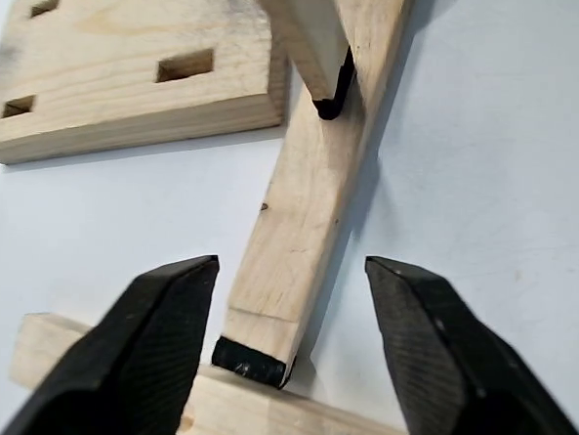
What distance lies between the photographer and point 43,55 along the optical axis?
0.212 m

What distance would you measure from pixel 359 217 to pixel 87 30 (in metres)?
0.213

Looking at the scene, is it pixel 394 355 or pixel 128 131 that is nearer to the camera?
pixel 394 355

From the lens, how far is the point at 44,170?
0.217 m

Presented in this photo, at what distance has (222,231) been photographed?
6.10 inches

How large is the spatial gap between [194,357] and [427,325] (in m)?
0.059

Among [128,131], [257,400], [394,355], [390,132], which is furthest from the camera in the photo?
[128,131]

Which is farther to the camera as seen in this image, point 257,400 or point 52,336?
point 52,336

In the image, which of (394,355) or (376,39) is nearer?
(394,355)

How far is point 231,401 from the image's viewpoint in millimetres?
114

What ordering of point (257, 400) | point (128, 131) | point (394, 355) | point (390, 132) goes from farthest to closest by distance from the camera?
point (128, 131)
point (390, 132)
point (257, 400)
point (394, 355)

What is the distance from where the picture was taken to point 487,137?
0.128m

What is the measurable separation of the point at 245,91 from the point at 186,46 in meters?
0.049

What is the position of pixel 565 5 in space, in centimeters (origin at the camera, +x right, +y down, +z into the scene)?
(11.9, -9.1, 13.1)

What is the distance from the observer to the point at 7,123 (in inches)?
8.09

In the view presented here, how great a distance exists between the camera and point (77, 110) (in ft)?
0.600

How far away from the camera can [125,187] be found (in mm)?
186

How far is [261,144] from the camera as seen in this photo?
0.532 ft

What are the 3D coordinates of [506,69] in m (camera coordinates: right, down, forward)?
(0.093, -0.063, 0.133)

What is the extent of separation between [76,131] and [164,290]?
0.557ft

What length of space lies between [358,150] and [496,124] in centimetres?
5.7

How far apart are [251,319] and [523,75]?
6.07 inches

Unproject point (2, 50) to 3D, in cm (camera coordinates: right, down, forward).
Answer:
(-22.2, -12.9, 23.4)
